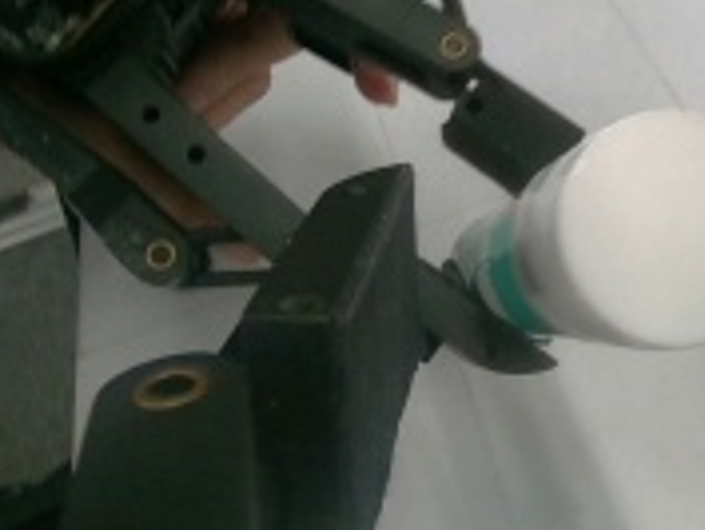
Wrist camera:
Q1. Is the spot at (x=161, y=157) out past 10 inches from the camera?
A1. no

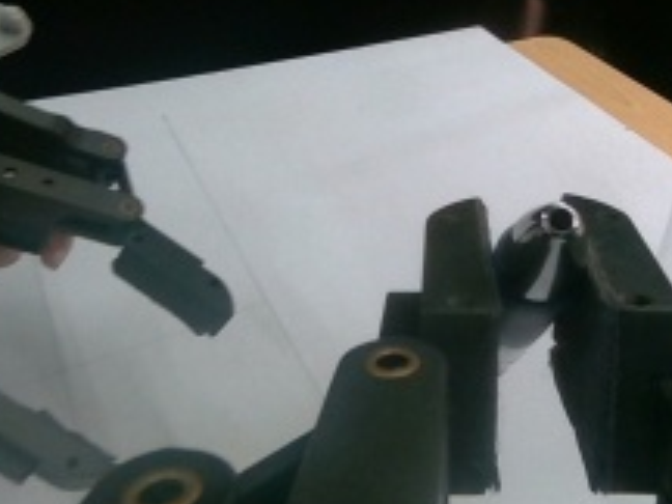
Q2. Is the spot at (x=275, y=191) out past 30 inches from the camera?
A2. no

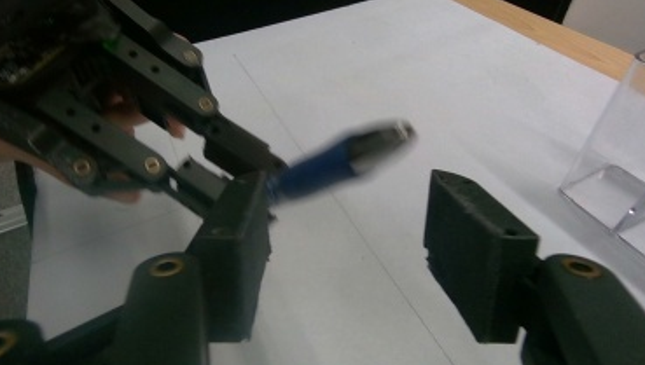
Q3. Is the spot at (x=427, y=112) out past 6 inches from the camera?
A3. yes

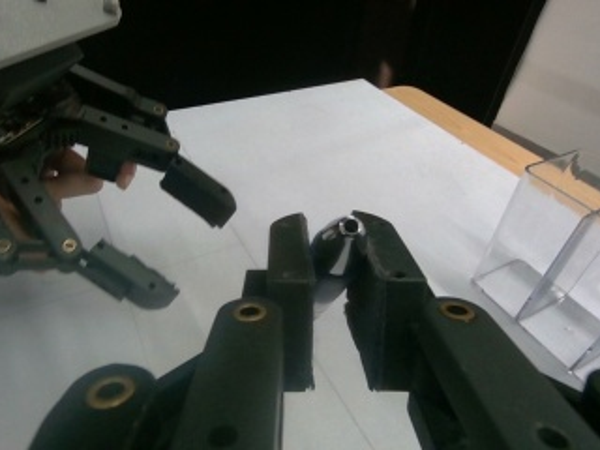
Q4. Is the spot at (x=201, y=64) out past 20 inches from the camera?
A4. yes

